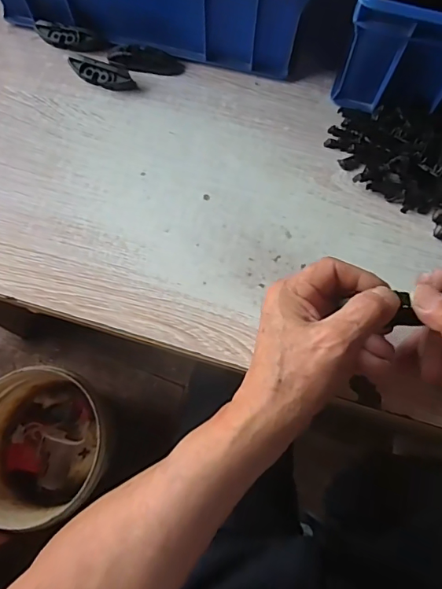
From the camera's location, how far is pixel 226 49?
43.1 centimetres

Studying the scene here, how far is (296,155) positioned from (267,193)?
0.051m

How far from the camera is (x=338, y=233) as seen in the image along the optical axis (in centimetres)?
40.3

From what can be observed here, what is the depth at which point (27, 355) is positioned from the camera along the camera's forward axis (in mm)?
1126

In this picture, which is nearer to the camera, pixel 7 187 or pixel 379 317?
pixel 379 317

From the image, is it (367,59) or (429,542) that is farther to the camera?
(429,542)

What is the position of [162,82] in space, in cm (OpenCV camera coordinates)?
(-6.2, -22.5, 44.9)

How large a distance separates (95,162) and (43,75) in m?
0.126

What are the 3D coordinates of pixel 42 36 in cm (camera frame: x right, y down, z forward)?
(-19.3, -27.9, 45.0)

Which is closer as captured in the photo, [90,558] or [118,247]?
[90,558]

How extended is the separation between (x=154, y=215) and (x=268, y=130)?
14.4 cm

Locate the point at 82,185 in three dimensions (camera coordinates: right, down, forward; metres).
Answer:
(-0.131, -0.104, 0.416)

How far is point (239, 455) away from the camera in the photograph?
29.8 centimetres

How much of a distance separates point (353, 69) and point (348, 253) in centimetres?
17.1

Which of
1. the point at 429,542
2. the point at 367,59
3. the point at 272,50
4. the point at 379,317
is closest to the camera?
the point at 379,317

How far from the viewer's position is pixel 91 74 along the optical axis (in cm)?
43.3

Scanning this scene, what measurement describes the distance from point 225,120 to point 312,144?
0.295ft

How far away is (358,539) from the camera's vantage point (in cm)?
79.4

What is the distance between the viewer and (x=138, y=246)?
0.399 m

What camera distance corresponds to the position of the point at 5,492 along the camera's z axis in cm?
94.1

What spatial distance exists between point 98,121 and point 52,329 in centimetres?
77.0

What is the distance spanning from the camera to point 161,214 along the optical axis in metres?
0.409

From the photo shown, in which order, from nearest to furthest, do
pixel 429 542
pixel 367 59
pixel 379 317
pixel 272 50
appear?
pixel 379 317 < pixel 367 59 < pixel 272 50 < pixel 429 542
